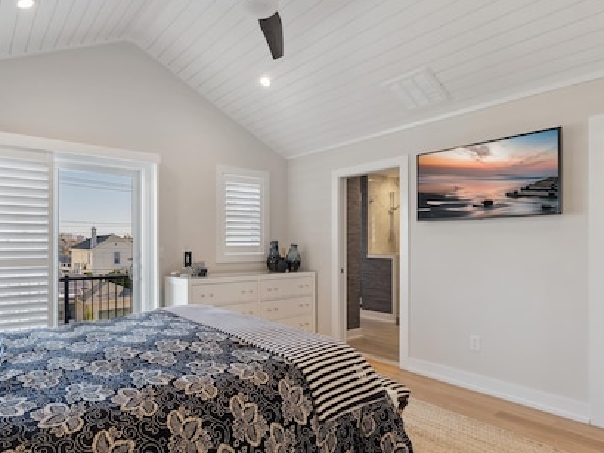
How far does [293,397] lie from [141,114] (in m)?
3.57

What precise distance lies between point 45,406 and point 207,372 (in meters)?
0.55

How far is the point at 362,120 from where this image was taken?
14.6 feet

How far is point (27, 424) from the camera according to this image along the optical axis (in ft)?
3.47

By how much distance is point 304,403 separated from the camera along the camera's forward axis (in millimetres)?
1644

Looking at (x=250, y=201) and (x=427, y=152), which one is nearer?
(x=427, y=152)

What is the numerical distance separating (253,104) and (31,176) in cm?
238

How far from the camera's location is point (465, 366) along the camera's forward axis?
3895 mm

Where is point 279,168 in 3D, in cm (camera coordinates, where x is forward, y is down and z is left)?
(555, -75, 32)

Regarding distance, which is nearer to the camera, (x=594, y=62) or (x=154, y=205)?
(x=594, y=62)

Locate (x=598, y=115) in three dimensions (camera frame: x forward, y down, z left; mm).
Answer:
(3244, -767, -2035)

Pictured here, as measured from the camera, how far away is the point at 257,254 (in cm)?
524

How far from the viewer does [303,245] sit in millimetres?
5400

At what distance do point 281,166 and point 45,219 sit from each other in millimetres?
2972

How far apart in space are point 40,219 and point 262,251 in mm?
2593

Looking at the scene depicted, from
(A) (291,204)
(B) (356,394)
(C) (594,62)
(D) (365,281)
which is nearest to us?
(B) (356,394)

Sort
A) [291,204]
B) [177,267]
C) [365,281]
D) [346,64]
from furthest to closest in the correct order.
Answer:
1. [365,281]
2. [291,204]
3. [177,267]
4. [346,64]

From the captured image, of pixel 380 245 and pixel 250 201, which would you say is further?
pixel 380 245

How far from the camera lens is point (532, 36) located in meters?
3.11

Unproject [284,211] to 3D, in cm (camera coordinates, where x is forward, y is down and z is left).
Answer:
(560, -19, 26)

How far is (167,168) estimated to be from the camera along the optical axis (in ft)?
14.6

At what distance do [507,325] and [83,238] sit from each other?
3.86 metres

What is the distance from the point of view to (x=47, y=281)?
3419 mm
